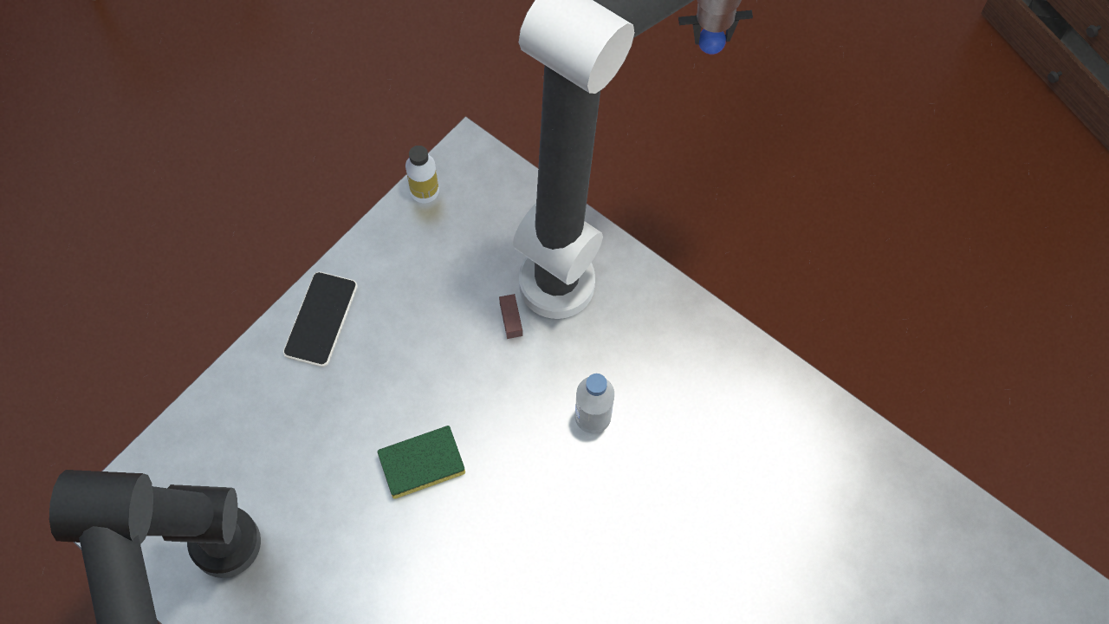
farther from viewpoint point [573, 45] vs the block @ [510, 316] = the block @ [510, 316]
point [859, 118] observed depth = 3.0 m
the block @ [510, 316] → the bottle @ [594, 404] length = 0.2 m
